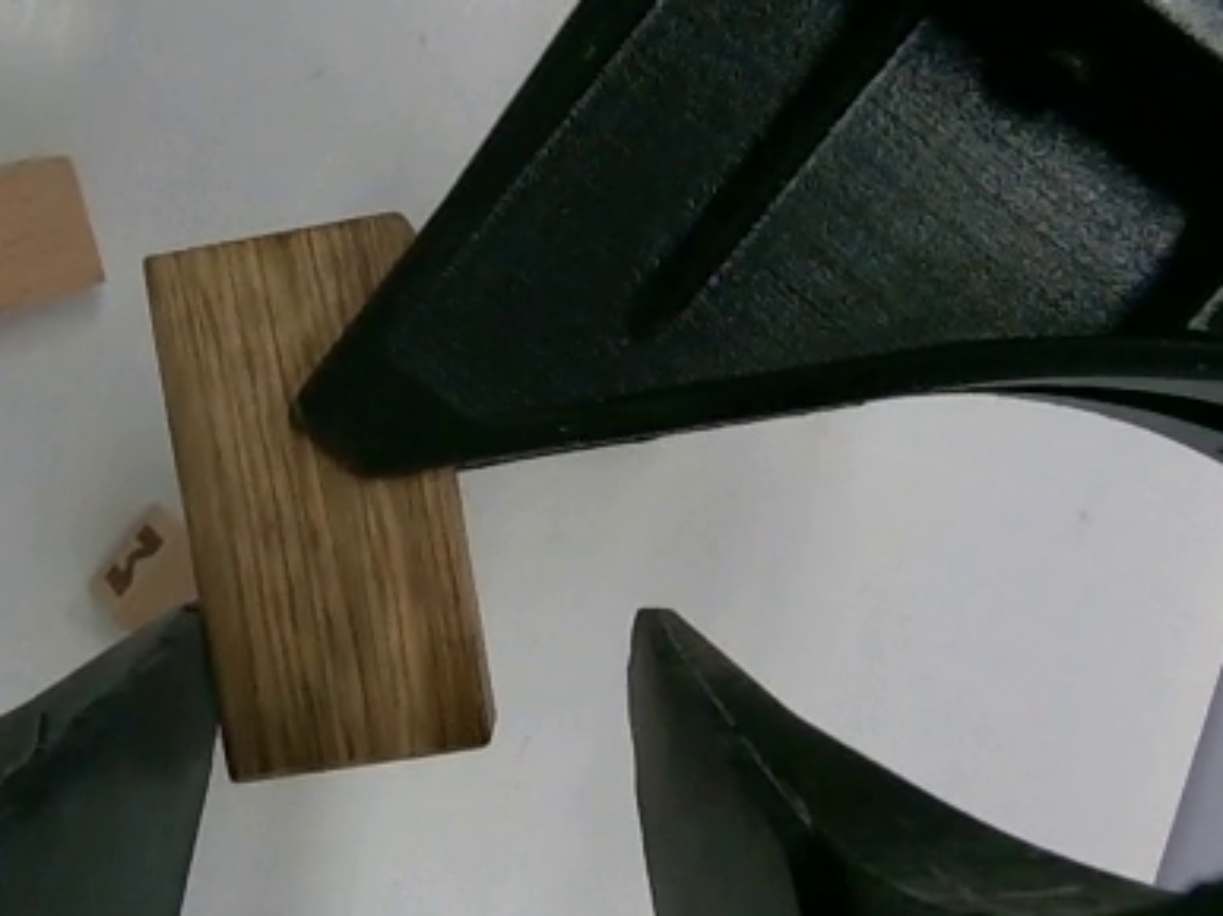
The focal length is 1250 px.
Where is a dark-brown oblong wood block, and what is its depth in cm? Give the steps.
Pixel: (337, 584)
Endpoints: (276, 236), (366, 761)
Span in the image = sqrt((366 - 276)^2 + (761 - 236)^2) = 533 px
Real span ≈ 5.8 cm
Distance = focal length * real span / span in the image = 1250 * 5.8 / 533 = 13.6 cm
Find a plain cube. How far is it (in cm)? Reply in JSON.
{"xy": [14, 220], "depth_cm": 27.9}
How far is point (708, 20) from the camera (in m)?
0.121
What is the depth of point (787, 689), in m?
0.474
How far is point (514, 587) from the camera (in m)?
0.403
